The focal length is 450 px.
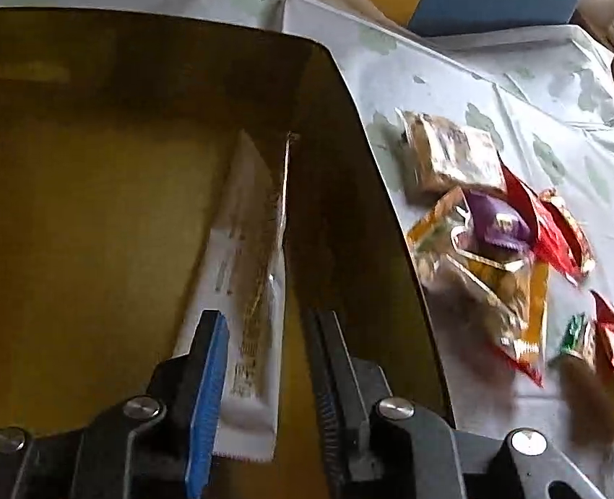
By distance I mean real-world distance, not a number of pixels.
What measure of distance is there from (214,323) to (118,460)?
4.9 centimetres

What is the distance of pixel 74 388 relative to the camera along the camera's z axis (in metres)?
0.152

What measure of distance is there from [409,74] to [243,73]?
19.1cm

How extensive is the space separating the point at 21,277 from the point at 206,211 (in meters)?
0.095

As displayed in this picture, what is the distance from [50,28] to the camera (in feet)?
0.632

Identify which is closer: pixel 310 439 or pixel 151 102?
pixel 310 439

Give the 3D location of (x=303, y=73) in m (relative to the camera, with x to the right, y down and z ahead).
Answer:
(-0.001, -0.102, 0.245)

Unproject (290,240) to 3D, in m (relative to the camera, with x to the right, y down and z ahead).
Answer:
(-0.008, -0.004, 0.215)

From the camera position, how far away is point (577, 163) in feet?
1.427

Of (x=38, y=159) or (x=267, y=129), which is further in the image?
(x=267, y=129)

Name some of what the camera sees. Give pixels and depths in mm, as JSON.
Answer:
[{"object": "long white snack packet", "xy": [245, 278], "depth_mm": 188}]

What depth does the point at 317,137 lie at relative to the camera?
0.239m

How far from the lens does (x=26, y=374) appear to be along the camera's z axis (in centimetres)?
14.6

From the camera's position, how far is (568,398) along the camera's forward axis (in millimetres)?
249

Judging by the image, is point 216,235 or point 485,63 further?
point 485,63

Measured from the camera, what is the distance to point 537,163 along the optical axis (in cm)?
39.1

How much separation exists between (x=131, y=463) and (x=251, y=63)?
226mm

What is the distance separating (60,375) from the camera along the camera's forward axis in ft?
0.498
